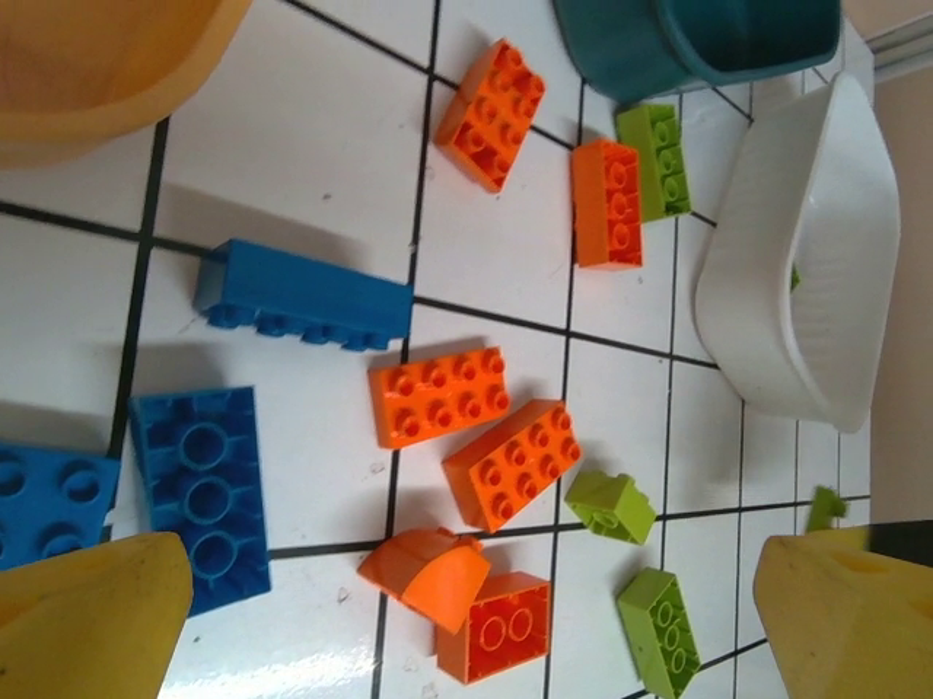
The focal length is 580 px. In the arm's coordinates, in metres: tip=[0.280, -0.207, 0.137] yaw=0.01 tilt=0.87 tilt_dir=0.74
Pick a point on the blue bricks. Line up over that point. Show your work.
Blue bricks: pixel (198, 488)
Where the gripper would land: (239, 485)
Error right in the picture ~ -0.011 m
Error up in the picture ~ 0.000 m
Picture right, in the arm's axes = (cos(yaw), sin(yaw)) = (cos(0.01), sin(0.01)) = (1.000, 0.010)
Picture up, in the arm's axes = (-sin(yaw), cos(yaw)) = (-0.010, 1.000)
Move = error right * picture right + error up * picture up = -0.011 * (1.000, 0.010) + 0.000 * (-0.010, 1.000) = (-0.011, 0.000) m
New position = tip + move = (0.280, -0.207) + (-0.011, 0.000) = (0.269, -0.207) m
Distance to move = sqrt((-0.011)**2 + 0.000**2) = 0.011 m
Already lined up (within 0.02 m)? 0.011 < 0.02, so yes
